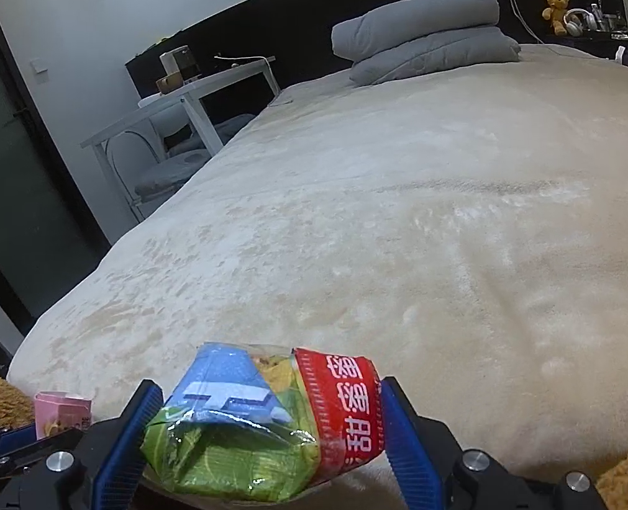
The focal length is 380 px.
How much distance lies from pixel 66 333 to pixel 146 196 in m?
1.264

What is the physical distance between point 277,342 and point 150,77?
2.392 m

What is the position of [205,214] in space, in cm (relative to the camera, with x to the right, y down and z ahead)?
(-16.7, -6.4, 57.8)

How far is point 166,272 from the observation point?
483 millimetres

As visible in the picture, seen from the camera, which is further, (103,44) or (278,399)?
(103,44)

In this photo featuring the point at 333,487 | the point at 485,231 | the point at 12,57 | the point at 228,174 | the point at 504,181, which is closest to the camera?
the point at 333,487

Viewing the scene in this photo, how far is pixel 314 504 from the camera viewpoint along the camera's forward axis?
25.0 cm

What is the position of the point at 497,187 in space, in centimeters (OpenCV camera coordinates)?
(21.0, -8.0, 39.6)

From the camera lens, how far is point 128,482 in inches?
2.84

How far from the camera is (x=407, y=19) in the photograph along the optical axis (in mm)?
1194

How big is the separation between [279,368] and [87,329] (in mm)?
414

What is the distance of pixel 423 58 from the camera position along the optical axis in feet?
3.992

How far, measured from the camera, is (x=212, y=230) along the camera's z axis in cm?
53.5

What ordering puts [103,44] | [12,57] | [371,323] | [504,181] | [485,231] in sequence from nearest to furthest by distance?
[371,323]
[485,231]
[504,181]
[12,57]
[103,44]

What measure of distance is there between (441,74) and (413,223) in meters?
0.998

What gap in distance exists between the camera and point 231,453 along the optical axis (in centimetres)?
8.6

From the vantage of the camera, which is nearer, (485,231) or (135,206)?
(485,231)

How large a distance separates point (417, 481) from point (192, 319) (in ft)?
1.075

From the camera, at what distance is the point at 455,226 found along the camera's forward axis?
1.186ft

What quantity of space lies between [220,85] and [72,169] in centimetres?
92.6

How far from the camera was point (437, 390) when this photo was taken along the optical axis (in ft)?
0.765

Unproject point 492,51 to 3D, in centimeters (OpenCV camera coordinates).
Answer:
(66.0, -73.8, 112.7)
